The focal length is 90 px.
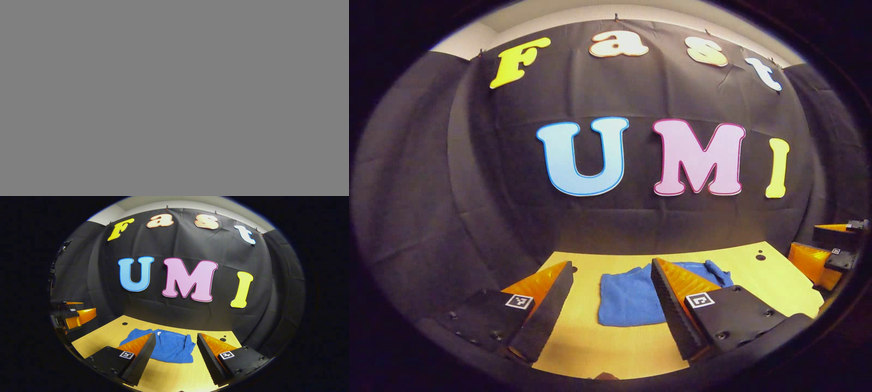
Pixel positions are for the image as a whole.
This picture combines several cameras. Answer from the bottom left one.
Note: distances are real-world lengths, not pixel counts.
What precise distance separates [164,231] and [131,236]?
11.60 inches

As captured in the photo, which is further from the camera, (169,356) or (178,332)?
(178,332)

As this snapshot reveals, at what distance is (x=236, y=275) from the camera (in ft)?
1.587

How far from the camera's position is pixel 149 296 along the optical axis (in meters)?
0.671

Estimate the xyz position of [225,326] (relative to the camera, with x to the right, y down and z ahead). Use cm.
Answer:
(43.6, 30.1, 62.5)

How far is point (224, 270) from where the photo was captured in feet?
1.613

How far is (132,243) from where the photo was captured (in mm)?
528

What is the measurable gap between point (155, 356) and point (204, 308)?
49.2 centimetres

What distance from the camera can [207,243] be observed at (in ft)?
1.502

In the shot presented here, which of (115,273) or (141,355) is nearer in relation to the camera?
(141,355)

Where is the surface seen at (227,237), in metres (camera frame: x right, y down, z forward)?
(0.385, -0.485, 0.409)

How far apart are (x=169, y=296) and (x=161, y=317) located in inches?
9.09

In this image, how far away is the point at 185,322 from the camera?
68.4 cm

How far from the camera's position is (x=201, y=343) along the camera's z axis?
0.112 m

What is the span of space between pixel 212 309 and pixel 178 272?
14.88 inches

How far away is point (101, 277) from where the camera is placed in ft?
2.184

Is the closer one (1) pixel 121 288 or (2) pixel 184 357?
(2) pixel 184 357
